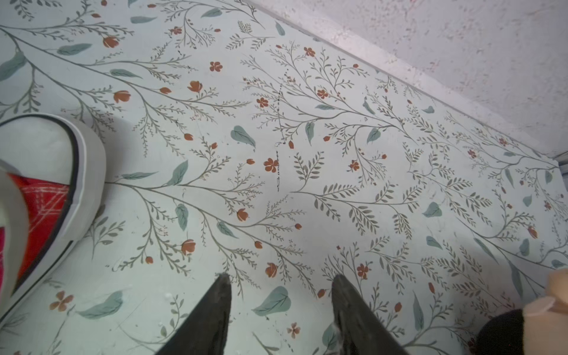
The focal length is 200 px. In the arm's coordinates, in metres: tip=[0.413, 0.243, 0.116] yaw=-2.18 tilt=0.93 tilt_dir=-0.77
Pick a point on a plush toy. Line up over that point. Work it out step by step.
Plush toy: pixel (507, 330)
Going straight down, the gripper lands at: (259, 281)
Offset right in the picture ≈ 0.235 m
Offset up in the picture ≈ -0.036 m
Picture right, in the arm's axes = (cos(yaw), sin(yaw)) = (cos(-2.18), sin(-2.18)) = (-0.572, -0.820)
Picture up, in the arm's axes = (-sin(yaw), cos(yaw)) = (0.820, -0.572)
Move = offset right × picture right + offset up × picture up = 0.235 × (-0.572, -0.820) + (-0.036) × (0.820, -0.572) = (-0.164, -0.172) m
New position = tip + move = (0.413, 0.243) + (-0.164, -0.172) = (0.249, 0.071) m
Distance to move = √((-0.164)² + (-0.172)²) = 0.238 m
Lined up already (within 0.02 m)? 0.238 ≥ 0.02, so no
